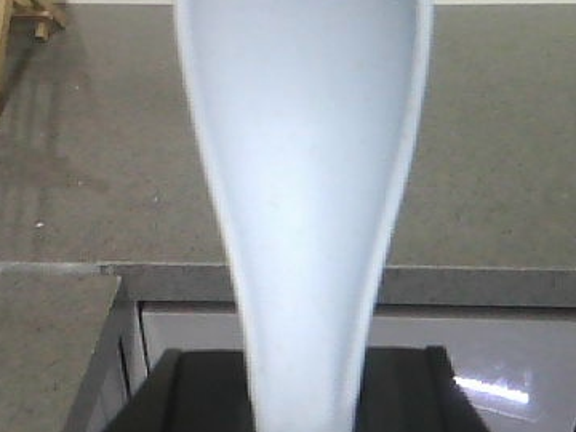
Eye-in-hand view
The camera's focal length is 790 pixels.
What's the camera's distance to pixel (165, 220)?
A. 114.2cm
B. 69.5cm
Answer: B
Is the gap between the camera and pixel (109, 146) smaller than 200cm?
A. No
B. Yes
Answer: B
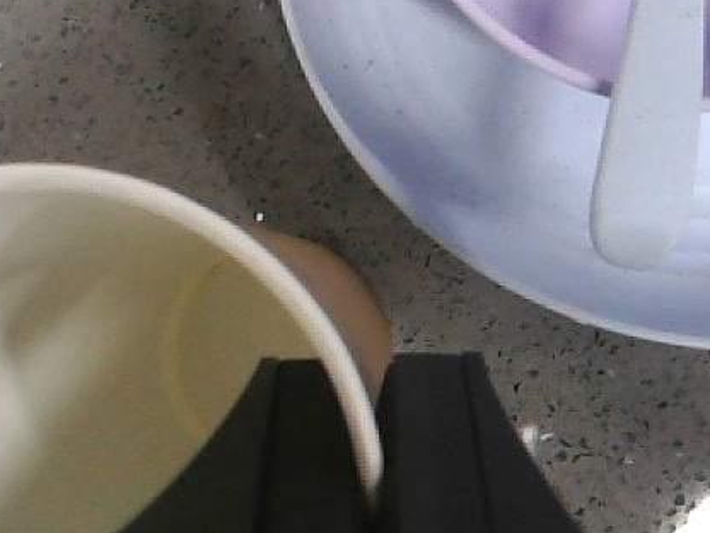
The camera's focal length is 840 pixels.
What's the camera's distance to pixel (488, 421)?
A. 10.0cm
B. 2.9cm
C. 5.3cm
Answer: A
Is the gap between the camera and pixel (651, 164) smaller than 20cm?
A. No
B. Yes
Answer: B
